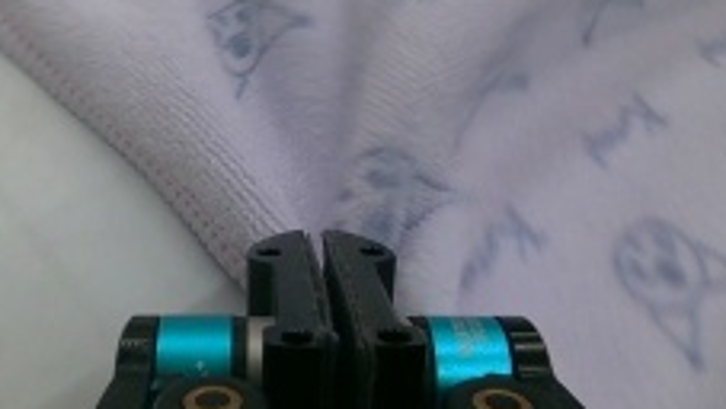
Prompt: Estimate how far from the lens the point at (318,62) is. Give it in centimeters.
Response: 13.6

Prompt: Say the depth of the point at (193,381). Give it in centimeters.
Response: 7.0

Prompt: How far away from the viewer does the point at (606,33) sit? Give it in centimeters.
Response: 18.5

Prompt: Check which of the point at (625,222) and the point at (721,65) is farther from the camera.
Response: point at (721,65)

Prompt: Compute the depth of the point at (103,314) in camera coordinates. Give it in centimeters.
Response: 10.8

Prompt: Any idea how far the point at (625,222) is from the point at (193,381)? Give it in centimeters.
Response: 10.1

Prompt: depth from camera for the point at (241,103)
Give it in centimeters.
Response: 12.5

